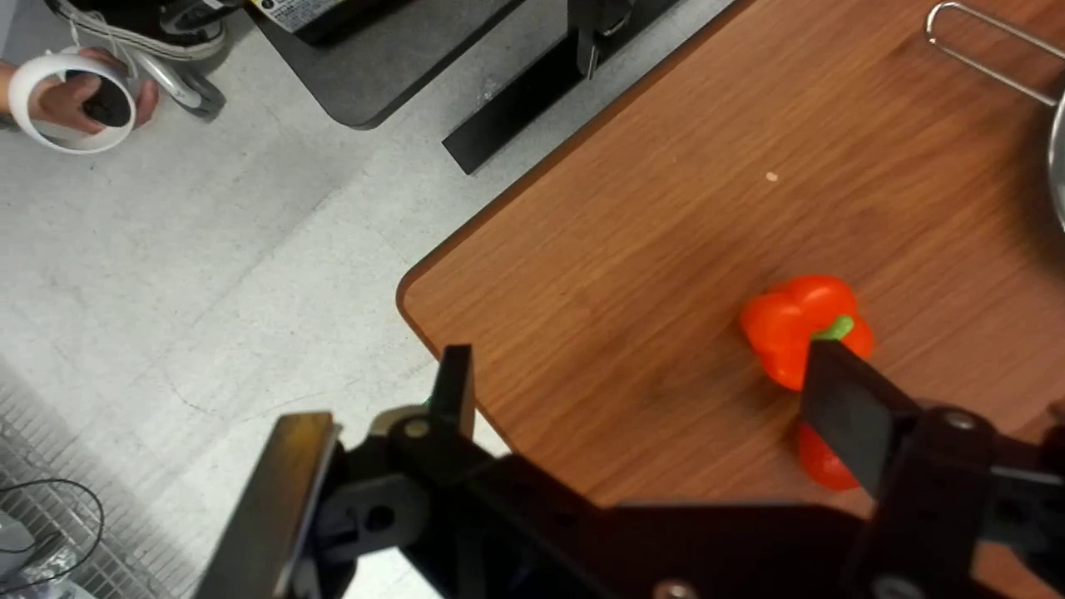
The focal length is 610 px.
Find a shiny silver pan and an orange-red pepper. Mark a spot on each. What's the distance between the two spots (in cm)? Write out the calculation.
Shiny silver pan: pixel (1033, 40), depth ≈ 26.8 cm
Orange-red pepper: pixel (804, 310), depth ≈ 24.7 cm
Gap in the image plane ≈ 16.2 cm
Depth gap = 26.8 - 24.7 = 2.1 cm
Distance = √(gap in the image plane² + depth gap²) = √(16.2² + 2.1²) = 16.3 cm
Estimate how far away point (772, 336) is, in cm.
25.3
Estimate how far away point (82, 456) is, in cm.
110.3
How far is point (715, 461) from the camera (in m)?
0.319
